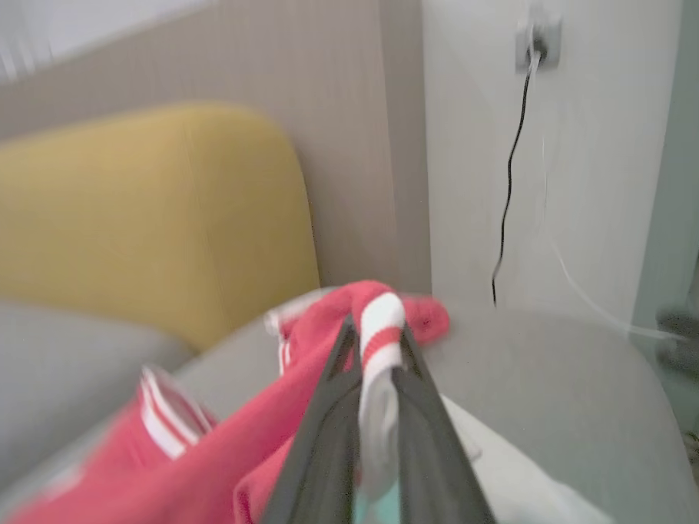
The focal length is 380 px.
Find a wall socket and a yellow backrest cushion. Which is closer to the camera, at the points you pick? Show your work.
Wall socket: pixel (538, 31), depth ≈ 73.2 cm
Yellow backrest cushion: pixel (128, 217), depth ≈ 60.1 cm
Depths: 60.1 < 73.2
Answer: yellow backrest cushion
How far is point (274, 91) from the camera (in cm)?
75.8
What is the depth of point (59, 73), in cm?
97.4
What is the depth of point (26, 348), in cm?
56.8
